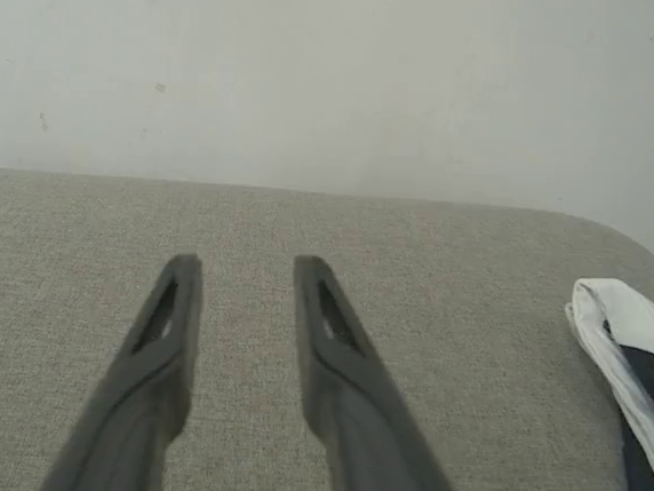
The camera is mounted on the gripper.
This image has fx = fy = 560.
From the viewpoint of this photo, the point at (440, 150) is 596 mm away.
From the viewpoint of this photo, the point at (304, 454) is 246 mm away.
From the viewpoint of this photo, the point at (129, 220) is 376 mm away.
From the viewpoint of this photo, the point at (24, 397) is 235 mm away.
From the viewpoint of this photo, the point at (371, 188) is 616 mm away.
